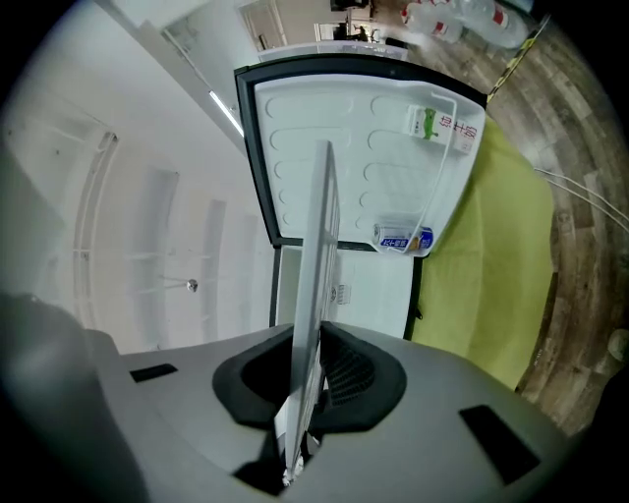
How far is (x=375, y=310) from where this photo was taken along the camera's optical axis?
602 millimetres

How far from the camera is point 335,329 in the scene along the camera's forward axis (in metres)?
0.090

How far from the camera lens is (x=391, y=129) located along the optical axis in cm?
18.5

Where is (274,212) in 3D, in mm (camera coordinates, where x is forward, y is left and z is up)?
(351, 96, 88)

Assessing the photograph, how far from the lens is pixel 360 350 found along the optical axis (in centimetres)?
6.6

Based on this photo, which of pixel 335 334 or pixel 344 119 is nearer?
pixel 335 334

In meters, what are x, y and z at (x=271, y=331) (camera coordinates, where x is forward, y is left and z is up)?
(0.087, 0.027, -0.054)

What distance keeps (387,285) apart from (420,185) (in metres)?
0.470

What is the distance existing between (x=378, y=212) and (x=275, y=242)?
27.9 cm

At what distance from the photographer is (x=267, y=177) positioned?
290mm

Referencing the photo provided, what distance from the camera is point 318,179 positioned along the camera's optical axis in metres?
0.075

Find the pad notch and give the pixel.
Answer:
[345,378]

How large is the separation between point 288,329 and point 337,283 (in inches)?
22.52

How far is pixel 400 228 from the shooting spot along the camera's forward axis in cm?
28.1

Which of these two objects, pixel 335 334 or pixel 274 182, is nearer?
pixel 335 334

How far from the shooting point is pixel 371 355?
60 millimetres

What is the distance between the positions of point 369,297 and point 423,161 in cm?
55.0

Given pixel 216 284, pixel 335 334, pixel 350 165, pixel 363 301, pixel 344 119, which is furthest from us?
pixel 216 284
